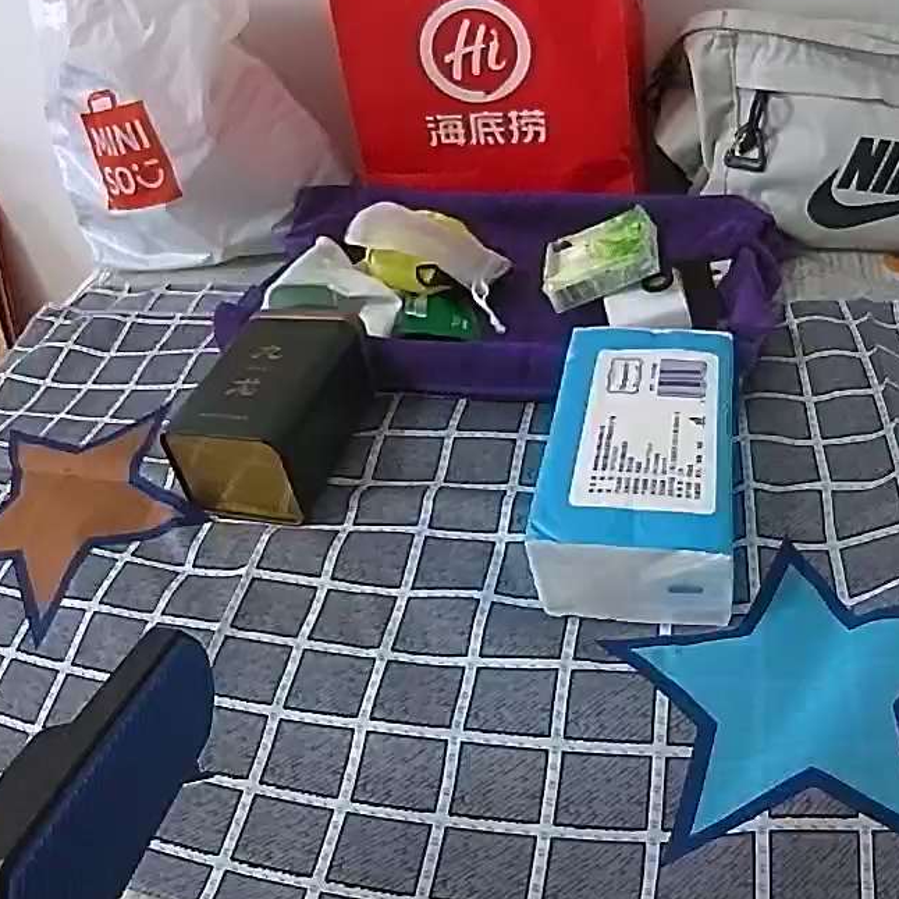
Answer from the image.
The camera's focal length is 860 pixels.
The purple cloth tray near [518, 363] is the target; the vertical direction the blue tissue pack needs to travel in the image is up.
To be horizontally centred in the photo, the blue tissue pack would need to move left.
